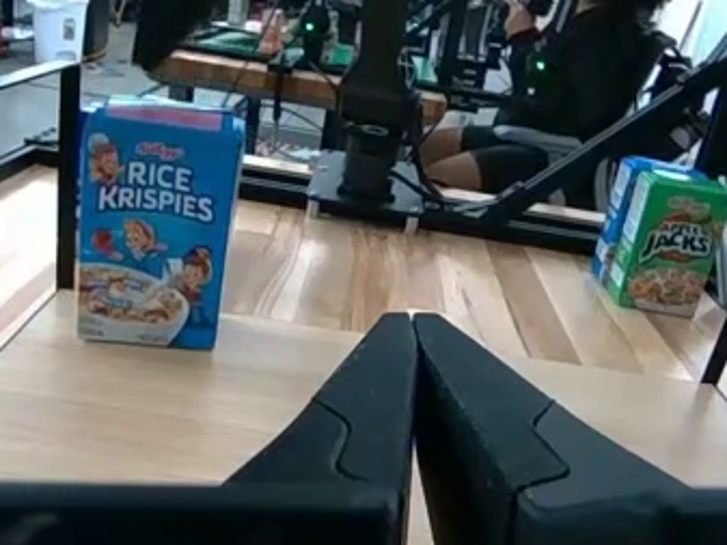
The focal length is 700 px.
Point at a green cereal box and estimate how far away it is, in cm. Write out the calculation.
Location: (682, 201)
Opposite edges: (649, 309), (690, 175)
Apparent size = sqrt((690 - 649)^2 + (309 - 175)^2) = 140 px
Real size: about 12.8 cm
Depth = focal length * real size / apparent size = 700 * 12.8 / 140 = 64.0 cm
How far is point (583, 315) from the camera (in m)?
0.617
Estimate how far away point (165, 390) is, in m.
0.341
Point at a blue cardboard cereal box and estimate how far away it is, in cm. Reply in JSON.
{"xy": [160, 145], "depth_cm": 33.6}
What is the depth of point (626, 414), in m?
0.386
